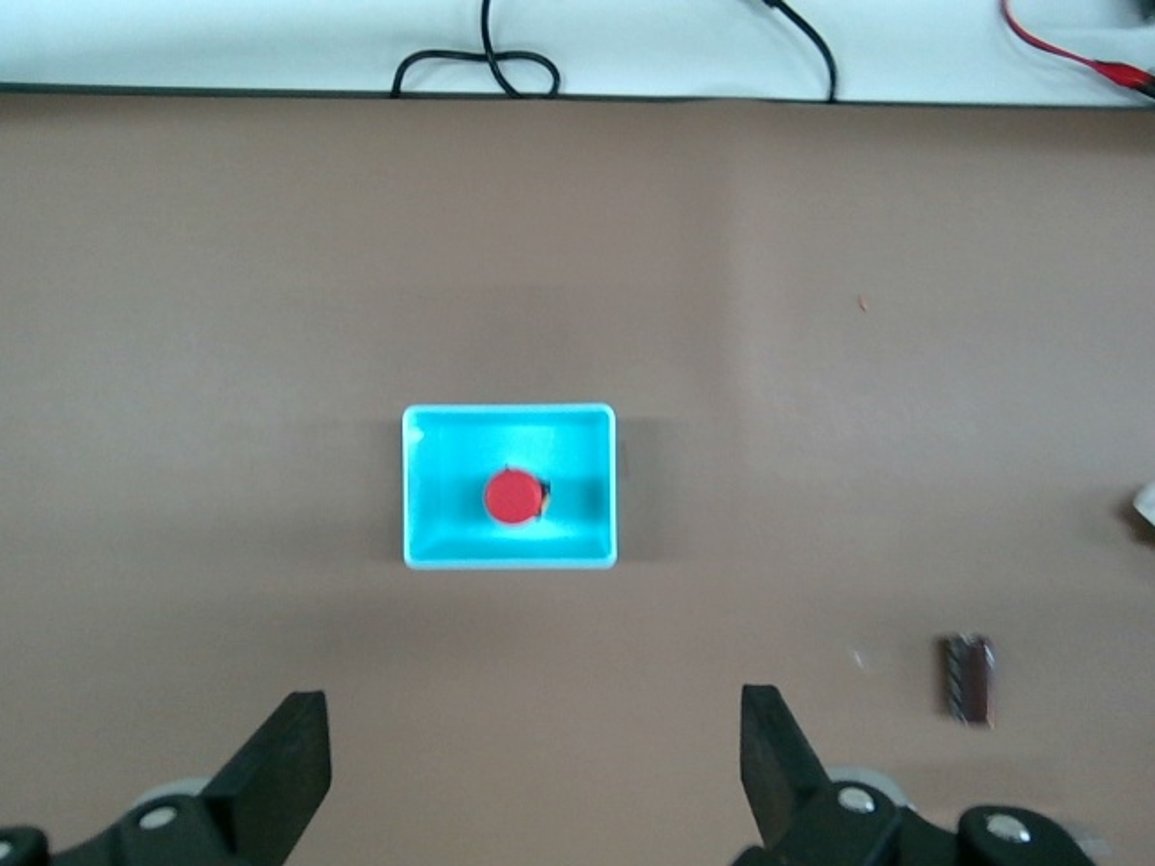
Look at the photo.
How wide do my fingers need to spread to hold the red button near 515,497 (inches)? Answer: It's about 1.6 in across.
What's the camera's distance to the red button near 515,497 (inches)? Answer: About 18.3 in from the camera.
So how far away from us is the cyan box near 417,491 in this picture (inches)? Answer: Around 19.5 in.
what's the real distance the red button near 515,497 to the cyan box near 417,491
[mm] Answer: I get 79 mm.
